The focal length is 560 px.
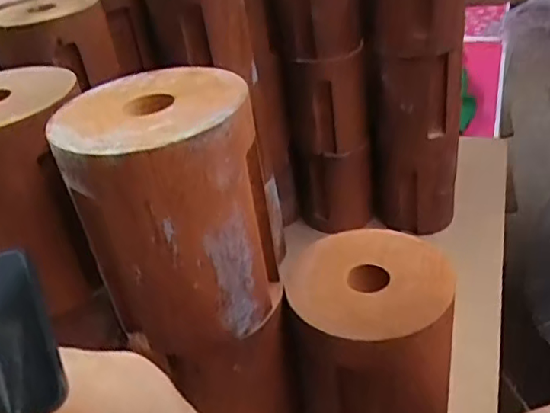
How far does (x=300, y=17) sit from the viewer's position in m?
0.492

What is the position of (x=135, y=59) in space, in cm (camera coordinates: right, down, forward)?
(-11.7, -12.4, 47.2)

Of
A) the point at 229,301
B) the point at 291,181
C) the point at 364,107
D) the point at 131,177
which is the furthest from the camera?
the point at 291,181

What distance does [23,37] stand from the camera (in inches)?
14.56

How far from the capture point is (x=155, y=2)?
44.1 centimetres

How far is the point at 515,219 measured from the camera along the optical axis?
1.419 m

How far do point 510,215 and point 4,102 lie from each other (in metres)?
1.364

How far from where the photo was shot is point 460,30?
0.486 meters

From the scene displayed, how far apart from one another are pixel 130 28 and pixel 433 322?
34.5 centimetres

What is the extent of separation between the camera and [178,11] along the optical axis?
43.3cm

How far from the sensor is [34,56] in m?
0.377

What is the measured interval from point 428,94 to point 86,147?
375 millimetres

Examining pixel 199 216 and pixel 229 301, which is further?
pixel 229 301

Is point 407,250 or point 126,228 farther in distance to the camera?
point 407,250

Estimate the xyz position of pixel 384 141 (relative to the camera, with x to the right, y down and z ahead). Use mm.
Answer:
(107, -63, 549)

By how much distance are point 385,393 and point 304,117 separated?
13.37 inches

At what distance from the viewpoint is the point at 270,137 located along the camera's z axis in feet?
1.815

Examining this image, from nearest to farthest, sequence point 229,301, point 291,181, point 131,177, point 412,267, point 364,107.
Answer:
1. point 131,177
2. point 229,301
3. point 412,267
4. point 364,107
5. point 291,181

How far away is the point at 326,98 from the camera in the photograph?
528 mm

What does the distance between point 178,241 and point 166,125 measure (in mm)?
43

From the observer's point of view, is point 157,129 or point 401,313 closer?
point 157,129

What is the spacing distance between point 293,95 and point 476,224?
46.4 centimetres

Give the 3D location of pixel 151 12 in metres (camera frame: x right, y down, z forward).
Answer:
(-0.099, -0.155, 0.451)
